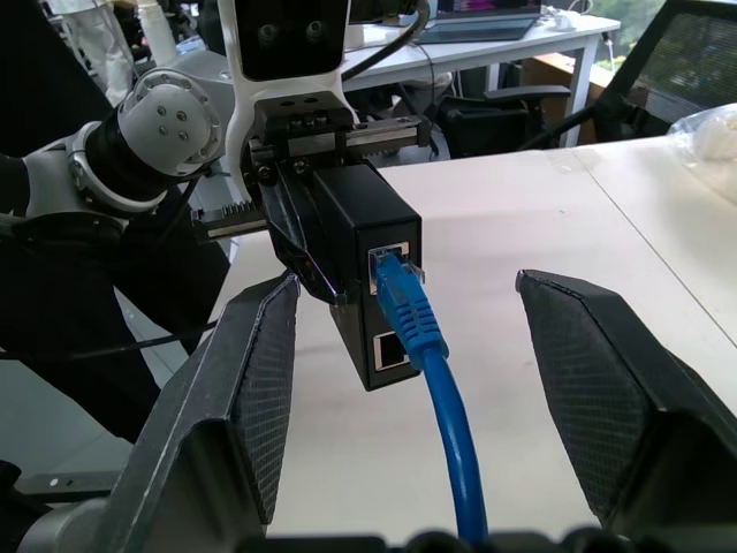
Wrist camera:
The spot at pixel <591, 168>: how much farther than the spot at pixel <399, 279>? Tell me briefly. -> 0.421 m more distance.
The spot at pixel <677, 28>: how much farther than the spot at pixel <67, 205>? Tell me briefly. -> 0.549 m more distance.
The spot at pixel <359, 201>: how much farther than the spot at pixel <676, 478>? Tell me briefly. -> 0.067 m more distance.
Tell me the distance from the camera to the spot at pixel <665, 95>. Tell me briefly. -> It's about 0.835 m away.
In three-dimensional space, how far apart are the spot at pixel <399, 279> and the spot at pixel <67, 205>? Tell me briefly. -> Approximately 0.254 m.
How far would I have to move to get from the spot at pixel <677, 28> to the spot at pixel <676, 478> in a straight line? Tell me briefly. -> About 1.050 m, straight-line.
